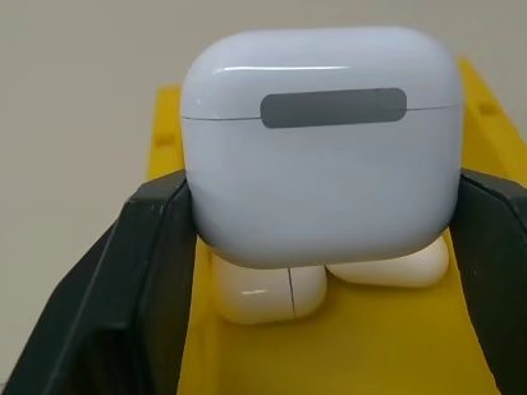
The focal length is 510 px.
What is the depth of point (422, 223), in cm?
8.6
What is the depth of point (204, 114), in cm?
8.3
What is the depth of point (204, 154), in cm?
8.4
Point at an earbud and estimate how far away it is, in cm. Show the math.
Location: (250, 295)
Opposite edges: (212, 287), (323, 300)
Apparent size = sqrt((323 - 212)^2 + (300 - 287)^2) = 112 px
Physical size ≈ 4.0 cm
Distance from the camera = focal length * physical size / apparent size = 510 * 4.0 / 112 = 18.2 cm
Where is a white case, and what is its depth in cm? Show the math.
Location: (322, 132)
Opposite edges: (185, 153), (461, 141)
Apparent size = sqrt((461 - 185)^2 + (153 - 141)^2) = 276 px
Physical size ≈ 4.7 cm
Distance from the camera = focal length * physical size / apparent size = 510 * 4.7 / 276 = 8.7 cm
